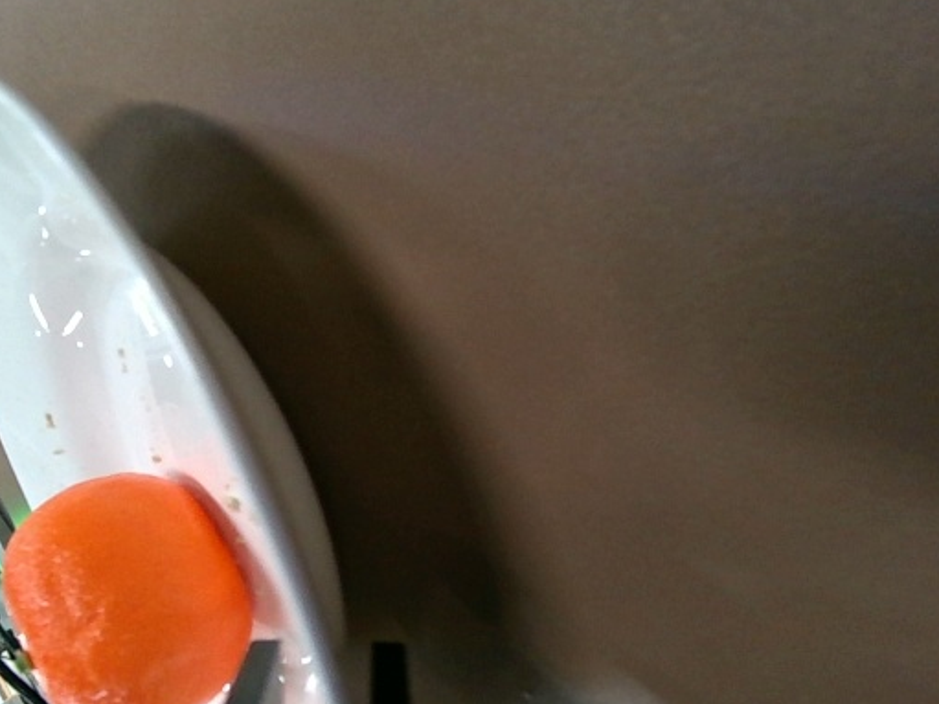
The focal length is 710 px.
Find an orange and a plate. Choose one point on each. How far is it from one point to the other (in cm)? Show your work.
Orange: at (125, 589), depth: about 17.7 cm
Plate: at (109, 370), depth: about 22.1 cm
Gap across the image: about 6.2 cm
Depth gap = 22.1 - 17.7 = 4.4 cm
Total distance = sqrt(gap across the image^2 + depth gap^2) = sqrt(6.2^2 + 4.4^2) = 7.6 cm
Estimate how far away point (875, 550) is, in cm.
7.6
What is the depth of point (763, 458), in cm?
8.1
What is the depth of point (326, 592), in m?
0.14
